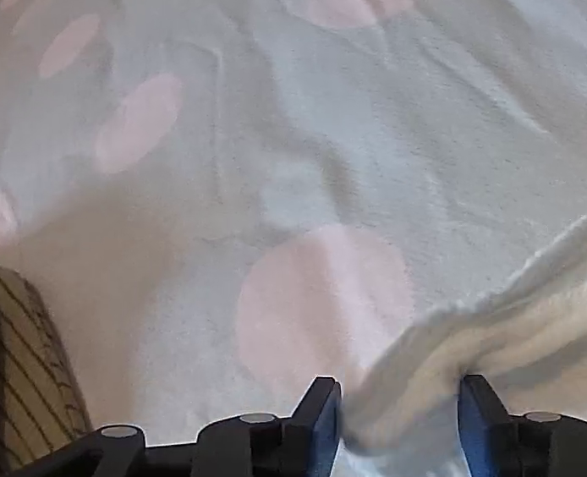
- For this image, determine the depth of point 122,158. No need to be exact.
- 36 cm.
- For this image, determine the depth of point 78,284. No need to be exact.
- 32 cm.
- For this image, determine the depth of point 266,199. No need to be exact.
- 27 cm.
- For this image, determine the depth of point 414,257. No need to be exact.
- 22 cm.
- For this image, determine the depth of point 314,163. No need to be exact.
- 27 cm.
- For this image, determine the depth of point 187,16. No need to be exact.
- 41 cm.
